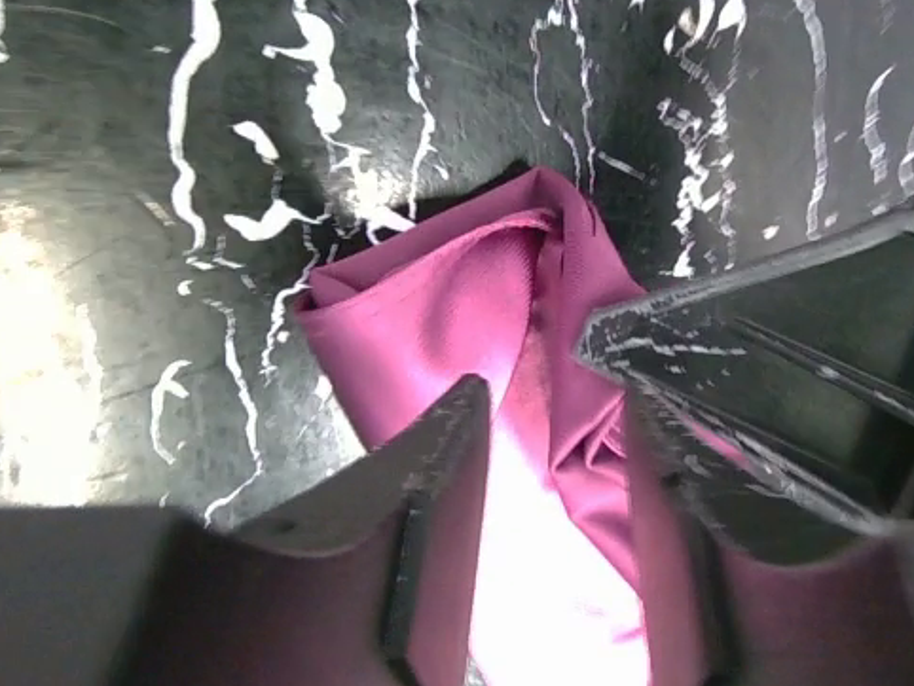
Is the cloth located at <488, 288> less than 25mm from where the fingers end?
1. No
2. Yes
1
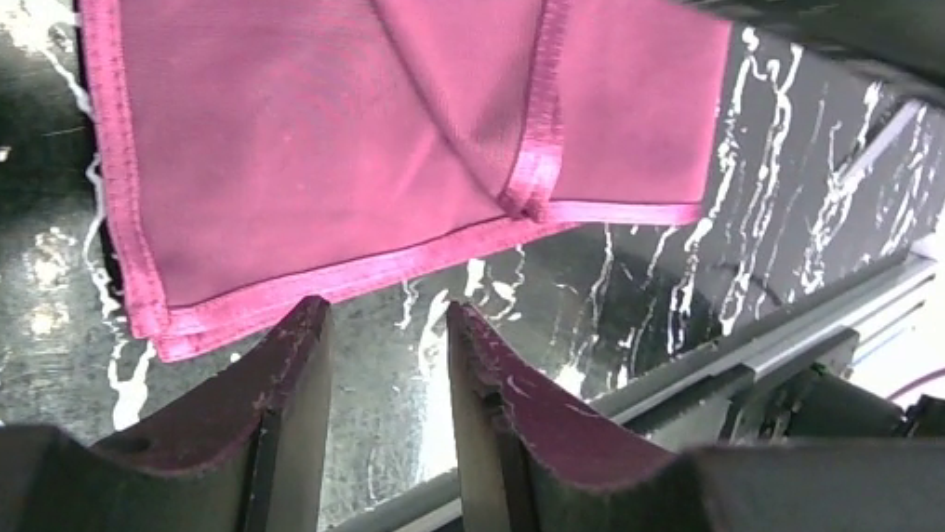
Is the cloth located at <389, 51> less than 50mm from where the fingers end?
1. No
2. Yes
1
